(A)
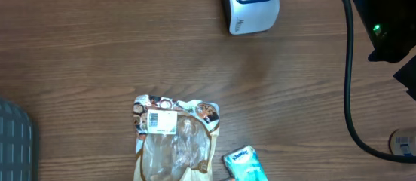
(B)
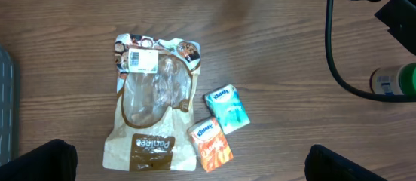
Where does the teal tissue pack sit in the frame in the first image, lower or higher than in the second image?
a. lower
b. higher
a. lower

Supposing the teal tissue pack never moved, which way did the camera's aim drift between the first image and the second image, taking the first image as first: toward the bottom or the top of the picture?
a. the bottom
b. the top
a. the bottom

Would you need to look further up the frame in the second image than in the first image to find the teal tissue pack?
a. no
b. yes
b. yes

